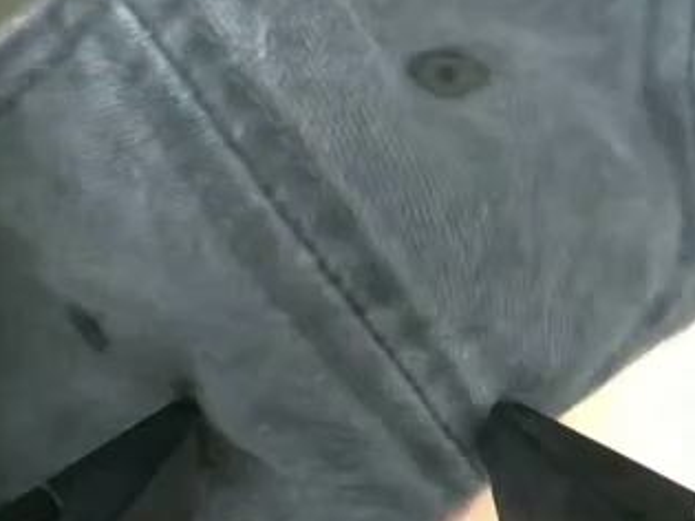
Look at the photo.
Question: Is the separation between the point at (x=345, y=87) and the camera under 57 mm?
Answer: No.

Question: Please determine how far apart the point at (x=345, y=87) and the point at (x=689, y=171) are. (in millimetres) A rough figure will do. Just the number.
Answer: 57

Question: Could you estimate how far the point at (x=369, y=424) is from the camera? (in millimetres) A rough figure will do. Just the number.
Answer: 105

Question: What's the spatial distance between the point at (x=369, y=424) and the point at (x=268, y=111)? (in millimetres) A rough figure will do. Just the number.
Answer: 47

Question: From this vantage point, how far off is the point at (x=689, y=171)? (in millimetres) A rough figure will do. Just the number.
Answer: 117

